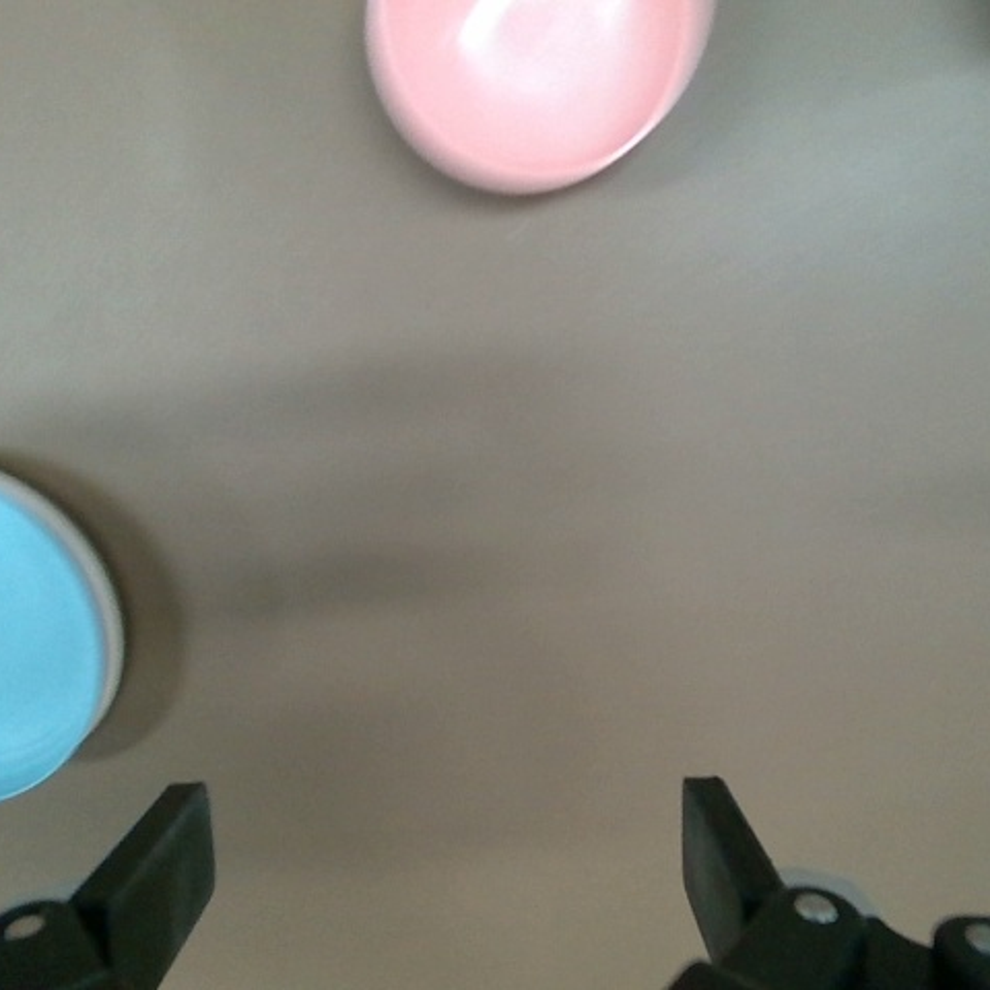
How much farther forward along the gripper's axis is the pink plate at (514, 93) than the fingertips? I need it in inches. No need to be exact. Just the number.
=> 9
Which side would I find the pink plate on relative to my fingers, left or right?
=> right
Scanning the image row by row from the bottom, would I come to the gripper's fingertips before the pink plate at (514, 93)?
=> yes
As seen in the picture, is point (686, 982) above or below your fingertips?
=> below
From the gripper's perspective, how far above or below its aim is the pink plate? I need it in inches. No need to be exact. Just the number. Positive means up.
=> 9
